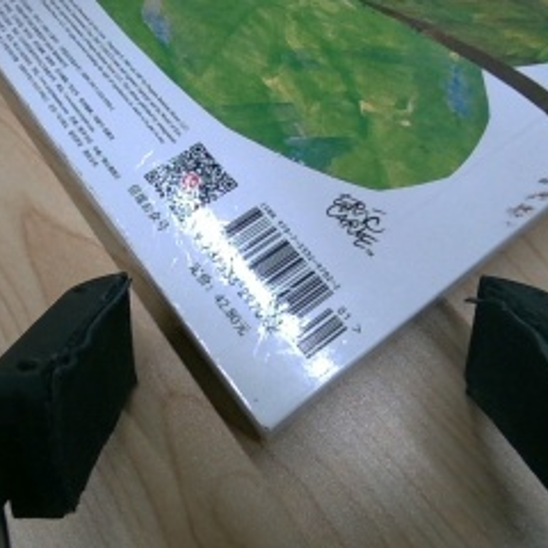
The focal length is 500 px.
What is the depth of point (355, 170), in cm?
9.5
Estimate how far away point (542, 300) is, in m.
0.078
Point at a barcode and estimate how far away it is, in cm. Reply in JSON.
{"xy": [293, 281], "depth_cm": 8.7}
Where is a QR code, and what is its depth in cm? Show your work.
Location: (192, 181)
Opposite edges: (163, 197), (218, 164)
Apparent span = √((218 - 163)² + (197 - 164)²) = 64 px
Physical span ≈ 1.2 cm
Distance from the camera = focal length · physical span / apparent span = 500 · 1.2 / 64 = 9.4 cm
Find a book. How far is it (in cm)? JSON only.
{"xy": [313, 147], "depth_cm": 9.7}
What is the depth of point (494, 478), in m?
0.096
